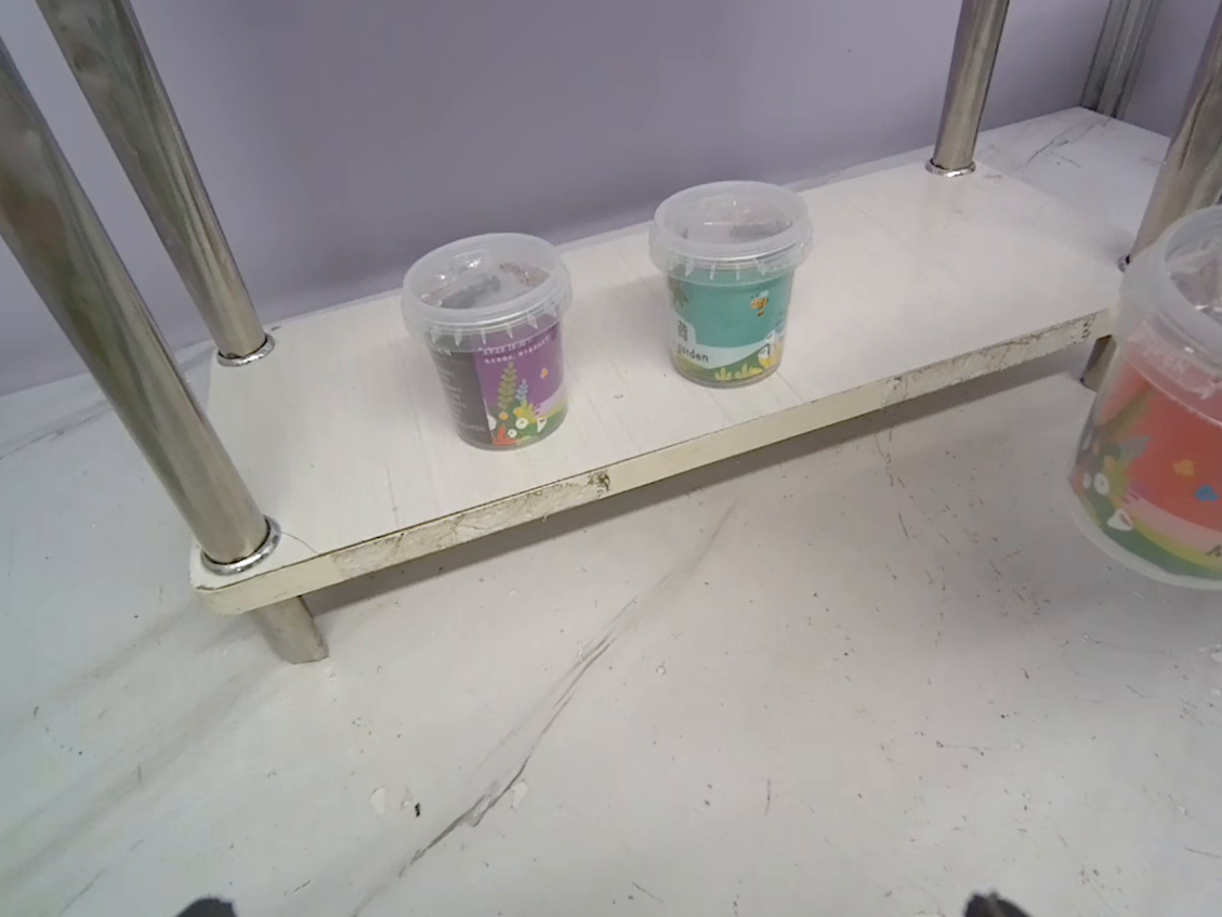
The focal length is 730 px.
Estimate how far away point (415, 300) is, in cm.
28.8
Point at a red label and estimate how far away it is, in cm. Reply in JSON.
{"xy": [1183, 452], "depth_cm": 16.7}
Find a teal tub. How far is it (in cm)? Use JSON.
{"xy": [730, 293], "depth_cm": 30.5}
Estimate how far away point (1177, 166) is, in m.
0.343
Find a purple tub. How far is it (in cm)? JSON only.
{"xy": [496, 346], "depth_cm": 28.4}
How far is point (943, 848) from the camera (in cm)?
25.4
